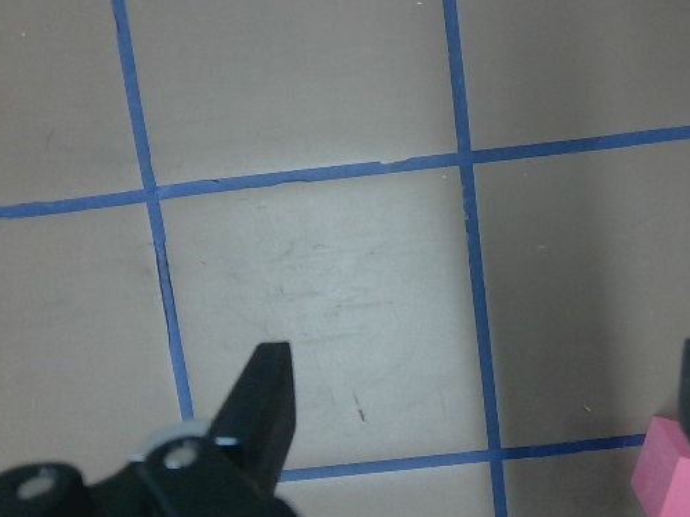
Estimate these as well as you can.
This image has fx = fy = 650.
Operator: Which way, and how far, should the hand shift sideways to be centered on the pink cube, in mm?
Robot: right 150 mm
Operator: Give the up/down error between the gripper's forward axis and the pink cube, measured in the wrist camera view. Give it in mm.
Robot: down 225 mm
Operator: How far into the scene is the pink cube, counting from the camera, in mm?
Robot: about 444 mm
